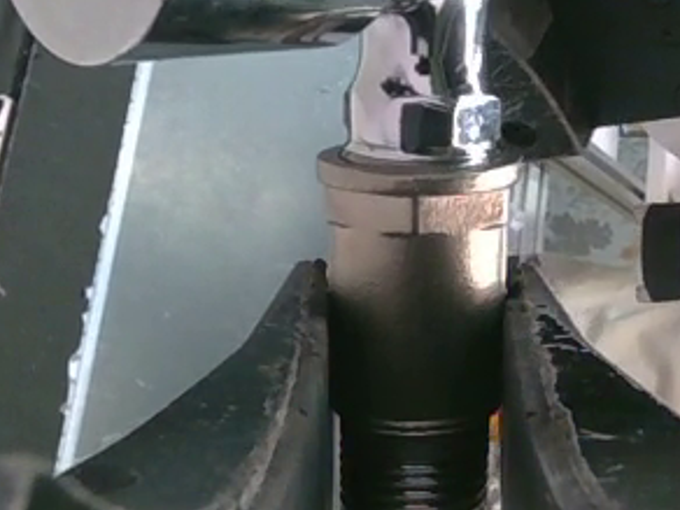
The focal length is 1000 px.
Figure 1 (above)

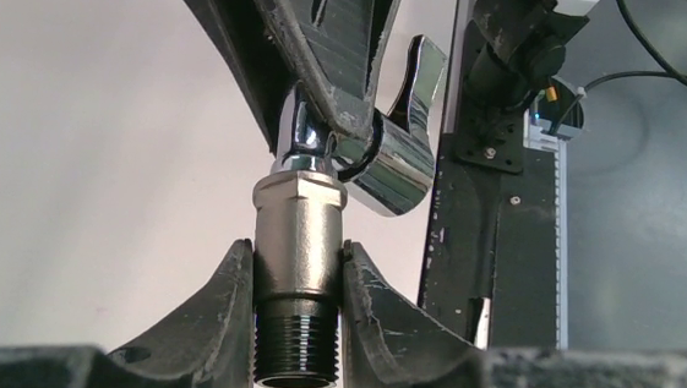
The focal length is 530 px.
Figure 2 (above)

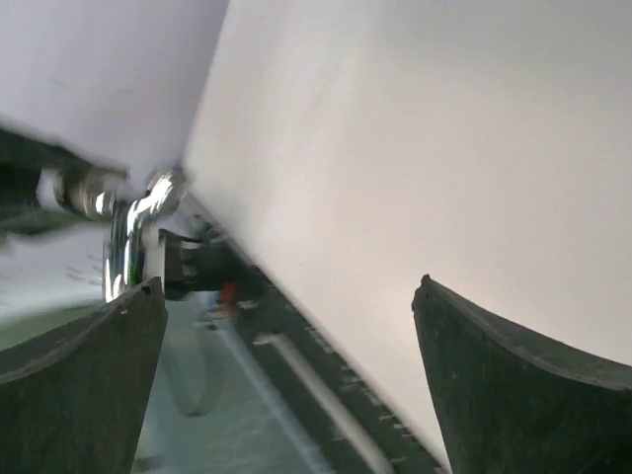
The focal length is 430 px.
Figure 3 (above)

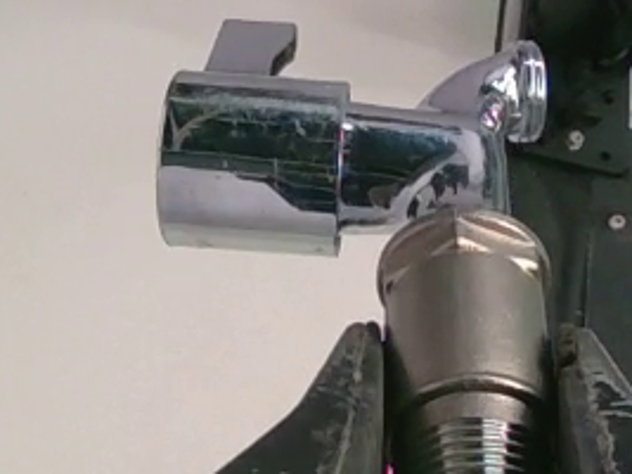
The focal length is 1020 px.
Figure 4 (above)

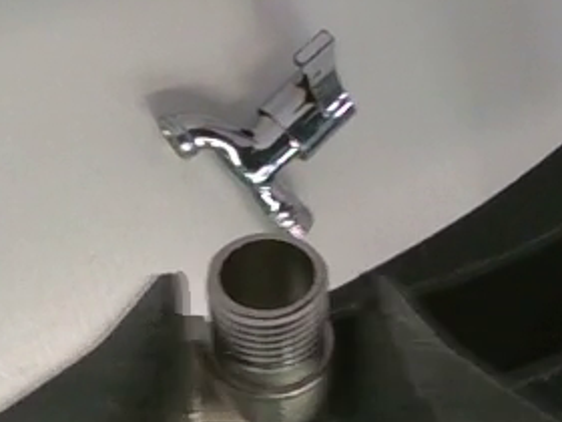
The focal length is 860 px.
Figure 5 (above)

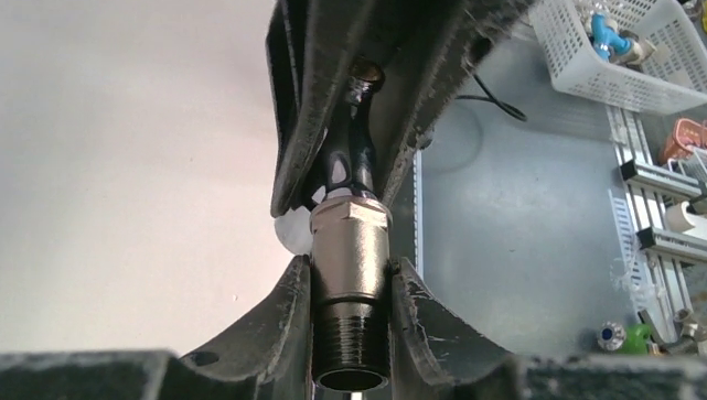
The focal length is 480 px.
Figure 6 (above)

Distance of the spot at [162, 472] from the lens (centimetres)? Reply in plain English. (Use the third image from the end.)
The camera is 47.1 cm from the spot at [162, 472].
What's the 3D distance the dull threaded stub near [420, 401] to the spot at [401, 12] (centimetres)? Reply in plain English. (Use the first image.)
My estimate is 4.7 cm.
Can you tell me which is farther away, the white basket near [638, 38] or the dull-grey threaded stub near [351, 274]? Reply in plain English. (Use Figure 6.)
The white basket.
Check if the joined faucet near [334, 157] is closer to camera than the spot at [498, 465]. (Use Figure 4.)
no
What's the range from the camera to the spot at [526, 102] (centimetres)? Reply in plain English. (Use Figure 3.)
Roughly 33.6 cm from the viewpoint.
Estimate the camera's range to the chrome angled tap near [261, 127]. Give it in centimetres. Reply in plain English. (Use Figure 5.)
Its depth is about 34.3 cm.
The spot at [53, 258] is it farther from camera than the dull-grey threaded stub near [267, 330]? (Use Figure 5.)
yes
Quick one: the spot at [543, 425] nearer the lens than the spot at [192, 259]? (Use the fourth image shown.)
yes
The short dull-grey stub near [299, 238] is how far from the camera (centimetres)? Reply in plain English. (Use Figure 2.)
That's 12.8 cm.
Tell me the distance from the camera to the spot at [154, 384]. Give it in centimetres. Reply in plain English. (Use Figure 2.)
The depth is 4.2 cm.
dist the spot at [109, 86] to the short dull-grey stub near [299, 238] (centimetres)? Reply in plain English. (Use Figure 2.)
Estimated: 47.0 cm.
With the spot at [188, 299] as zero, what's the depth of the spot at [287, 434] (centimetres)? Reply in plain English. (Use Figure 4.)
-40.5 cm.
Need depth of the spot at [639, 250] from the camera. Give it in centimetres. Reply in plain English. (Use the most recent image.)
It's roughly 70.1 cm from the lens.
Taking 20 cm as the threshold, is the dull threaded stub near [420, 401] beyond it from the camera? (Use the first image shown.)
no
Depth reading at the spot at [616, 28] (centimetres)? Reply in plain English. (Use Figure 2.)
67.0 cm.
